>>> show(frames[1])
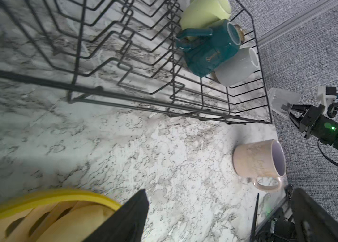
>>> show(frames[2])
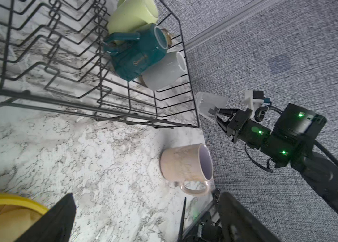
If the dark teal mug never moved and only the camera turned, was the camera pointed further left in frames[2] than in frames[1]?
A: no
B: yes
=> A
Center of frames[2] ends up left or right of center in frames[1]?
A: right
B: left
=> A
